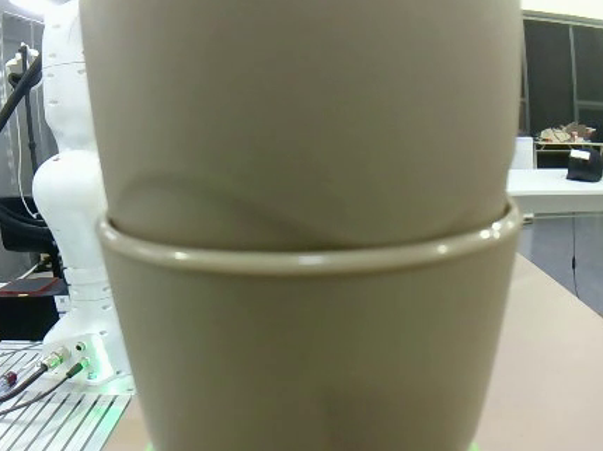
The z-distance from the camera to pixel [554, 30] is 5096 millimeters.
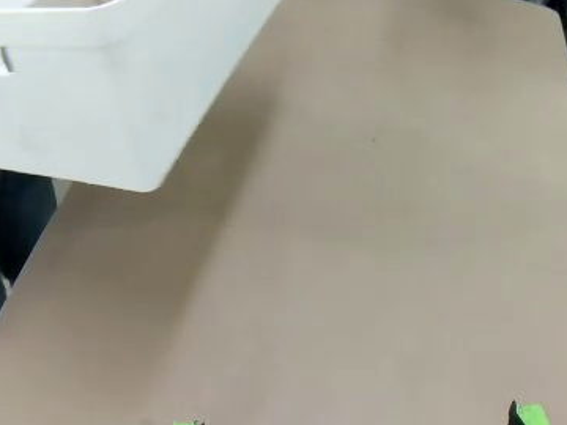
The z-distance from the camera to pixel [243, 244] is 576 millimeters.
